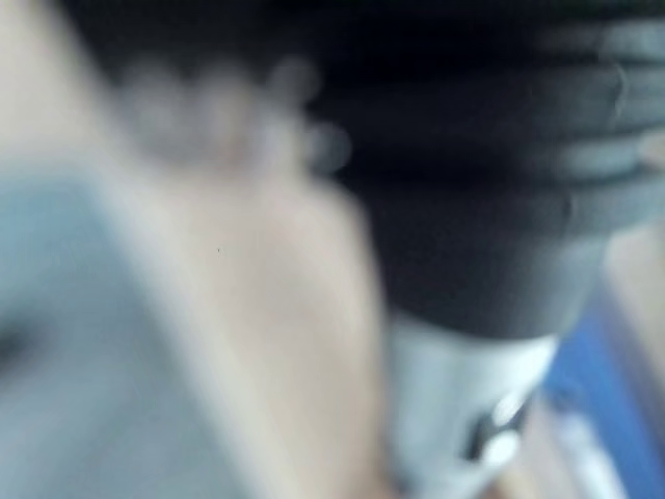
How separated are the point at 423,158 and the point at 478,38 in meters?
0.02

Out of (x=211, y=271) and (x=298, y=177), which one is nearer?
(x=298, y=177)

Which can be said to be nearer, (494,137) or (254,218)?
(494,137)

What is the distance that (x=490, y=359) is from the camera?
77mm

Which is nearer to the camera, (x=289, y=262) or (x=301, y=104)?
(x=301, y=104)

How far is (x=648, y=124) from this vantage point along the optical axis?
0.06 m

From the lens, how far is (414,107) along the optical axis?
0.06 metres

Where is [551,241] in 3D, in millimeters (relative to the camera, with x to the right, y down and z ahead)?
(40, -3, 60)

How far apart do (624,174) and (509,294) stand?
1.22 inches

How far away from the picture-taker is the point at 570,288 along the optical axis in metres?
0.07

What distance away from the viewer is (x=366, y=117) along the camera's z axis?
0.06 meters

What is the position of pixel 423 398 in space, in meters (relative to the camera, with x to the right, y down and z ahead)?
(0.025, 0.042, 0.094)

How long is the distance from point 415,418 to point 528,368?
1.57 inches

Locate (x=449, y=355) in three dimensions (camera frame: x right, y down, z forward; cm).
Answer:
(2.7, 2.4, 8.0)

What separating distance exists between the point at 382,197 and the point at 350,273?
137mm

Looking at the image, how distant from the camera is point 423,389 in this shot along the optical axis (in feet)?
0.30

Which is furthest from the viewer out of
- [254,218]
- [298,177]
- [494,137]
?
[254,218]

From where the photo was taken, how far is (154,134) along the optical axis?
0.11 m

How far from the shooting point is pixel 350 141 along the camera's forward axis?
0.225ft

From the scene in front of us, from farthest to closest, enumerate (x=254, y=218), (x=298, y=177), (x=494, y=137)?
(x=254, y=218) > (x=298, y=177) > (x=494, y=137)

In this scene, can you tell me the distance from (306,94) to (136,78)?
54 millimetres

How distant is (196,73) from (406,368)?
0.10 m

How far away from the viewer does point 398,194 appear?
2.66 inches
